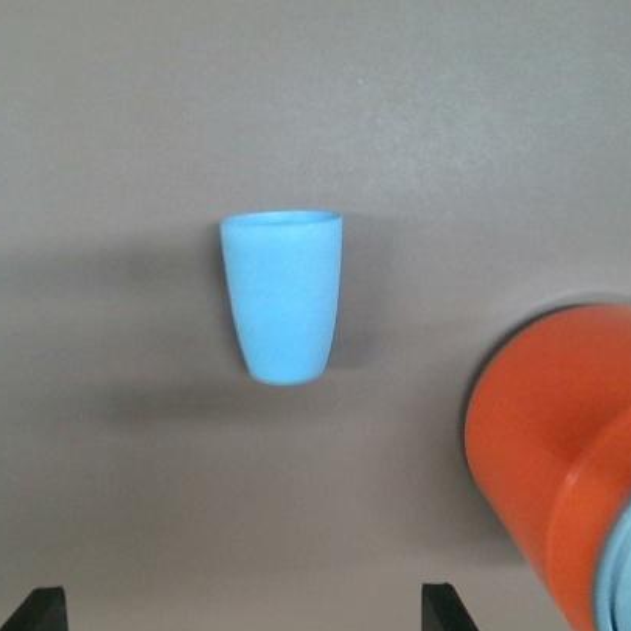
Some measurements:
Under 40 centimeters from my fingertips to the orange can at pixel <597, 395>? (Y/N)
Y.
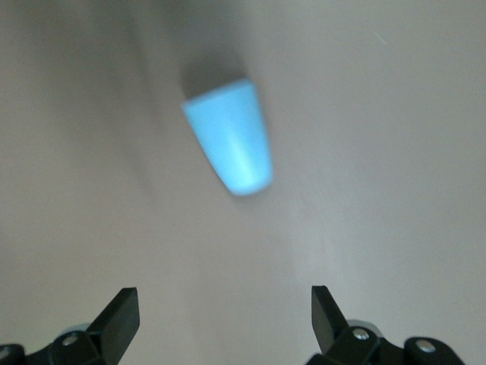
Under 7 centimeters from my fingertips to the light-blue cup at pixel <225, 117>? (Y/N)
N.
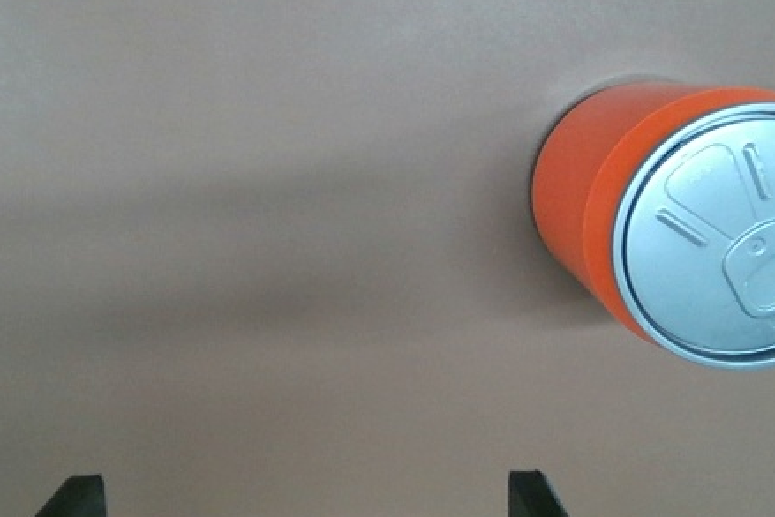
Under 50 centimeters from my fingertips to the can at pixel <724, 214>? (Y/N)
Y.
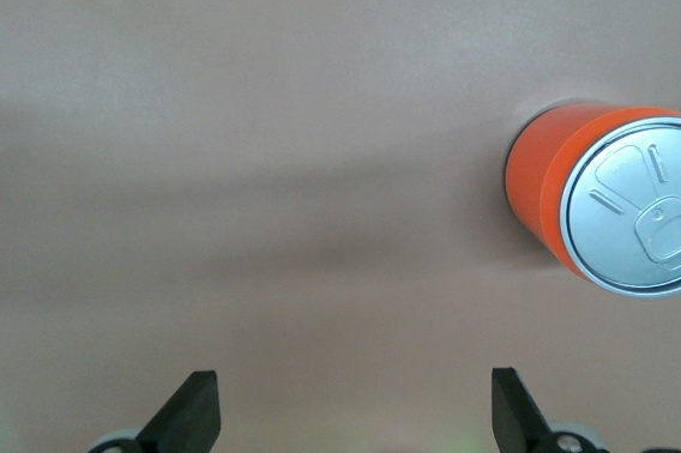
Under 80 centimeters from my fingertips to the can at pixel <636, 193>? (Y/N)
Y.
